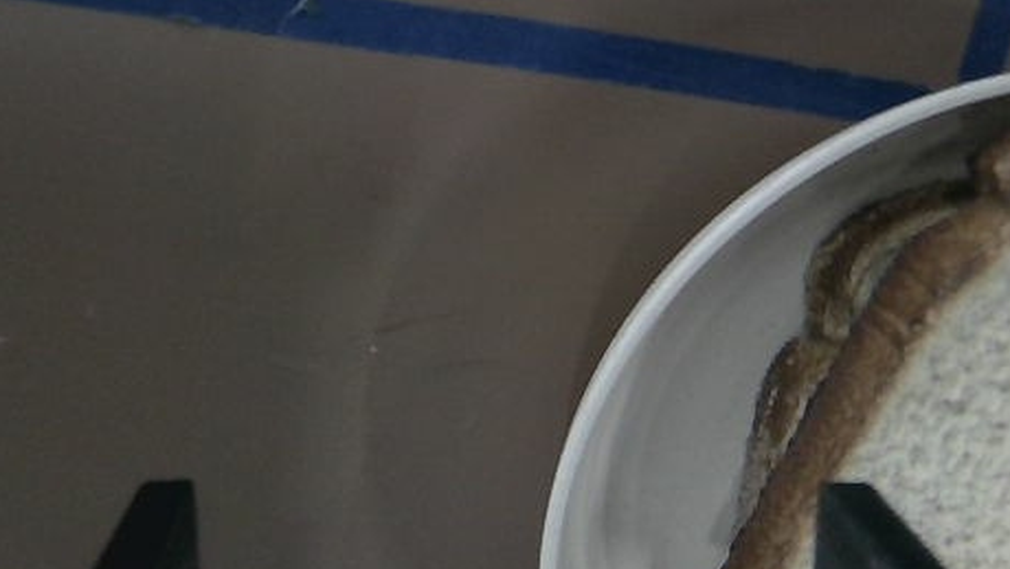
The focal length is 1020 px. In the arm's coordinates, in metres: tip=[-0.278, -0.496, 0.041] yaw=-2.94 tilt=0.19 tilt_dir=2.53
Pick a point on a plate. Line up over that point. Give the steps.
Plate: at (640, 517)
Going straight down, the gripper lands at: (445, 355)
Gap right in the image ≈ 0.041 m
Gap up in the image ≈ -0.039 m
Image right, in the arm's axes = (cos(yaw), sin(yaw)) = (cos(-2.94), sin(-2.94)) = (-0.980, -0.200)
Image up, in the arm's axes = (-sin(yaw), cos(yaw)) = (0.200, -0.980)
Move = gap right × image right + gap up × image up = 0.041 × (-0.980, -0.200) + (-0.039) × (0.200, -0.980) = (-0.048, 0.030) m
Target = tip + move = (-0.278, -0.496) + (-0.048, 0.030) = (-0.326, -0.466) m
Distance to move = √((-0.048)² + 0.030²) = 0.057 m
Lined up already (within 0.02 m)? 0.057 ≥ 0.02, so no
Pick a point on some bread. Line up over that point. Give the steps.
Bread: at (956, 346)
Going straight down, the gripper lands at: (445, 355)
Gap right in the image ≈ 0.095 m
Gap up in the image ≈ 0.007 m
Image right, in the arm's axes = (cos(yaw), sin(yaw)) = (cos(-2.94), sin(-2.94)) = (-0.980, -0.200)
Image up, in the arm's axes = (-sin(yaw), cos(yaw)) = (0.200, -0.980)
Move = gap right × image right + gap up × image up = 0.095 × (-0.980, -0.200) + 0.007 × (0.200, -0.980) = (-0.092, -0.026) m
Target = tip + move = (-0.278, -0.496) + (-0.092, -0.026) = (-0.370, -0.522) m
Distance to move = √((-0.092)² + (-0.026)²) = 0.096 m
Lined up already (within 0.02 m)? 0.096 ≥ 0.02, so no
